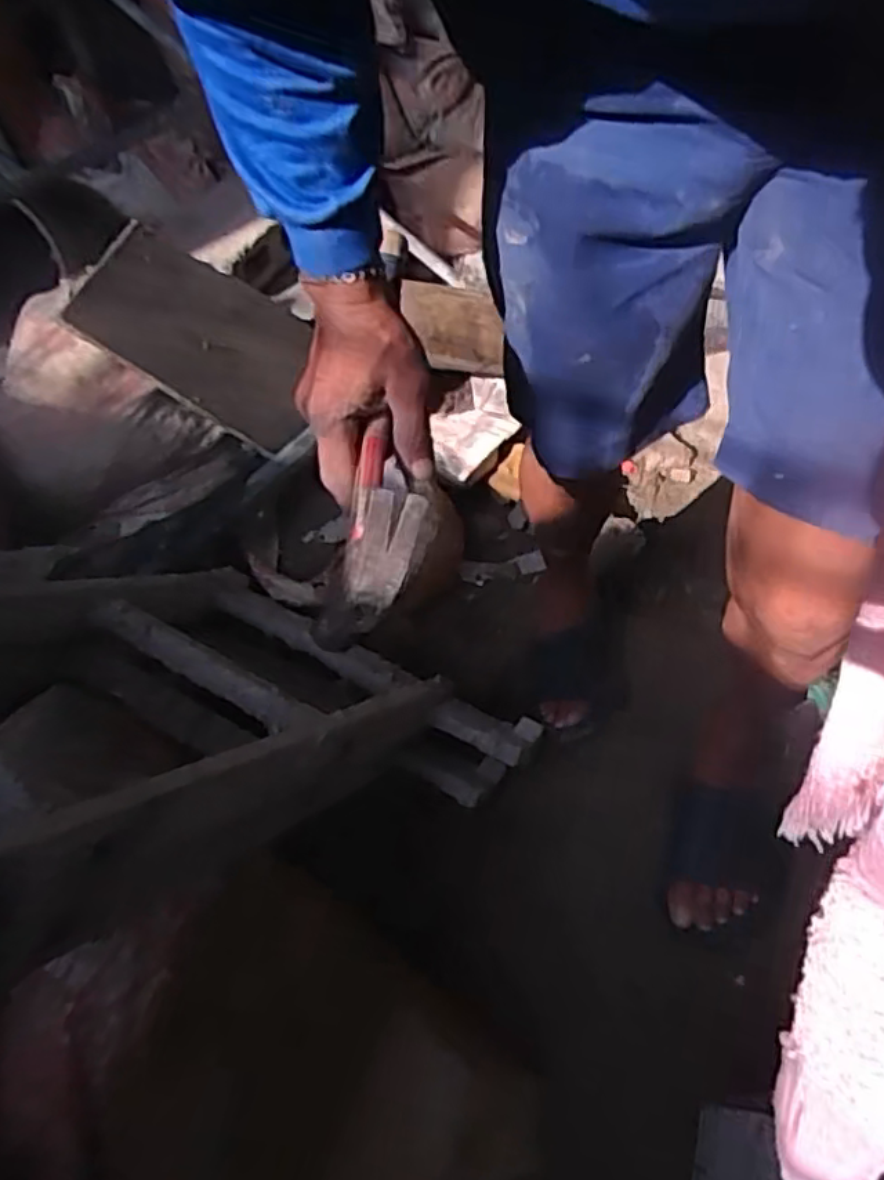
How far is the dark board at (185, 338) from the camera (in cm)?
126.8
